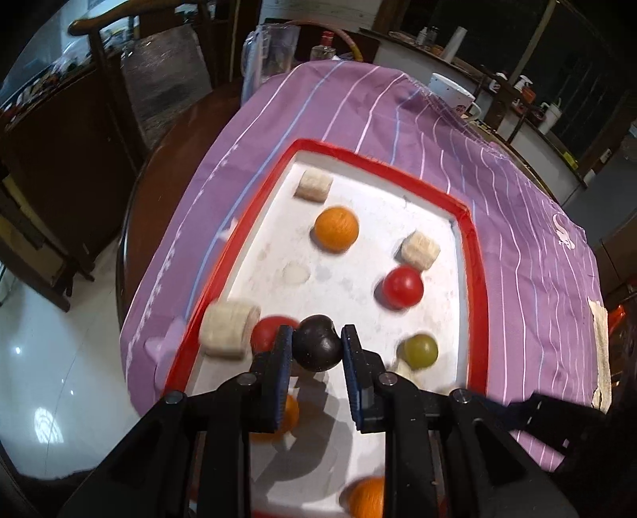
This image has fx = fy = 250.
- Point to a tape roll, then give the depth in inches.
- not visible
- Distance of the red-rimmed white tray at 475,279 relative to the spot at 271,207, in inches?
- 7.8 inches
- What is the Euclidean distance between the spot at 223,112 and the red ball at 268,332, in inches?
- 14.9 inches
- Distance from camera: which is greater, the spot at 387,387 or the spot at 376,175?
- the spot at 376,175
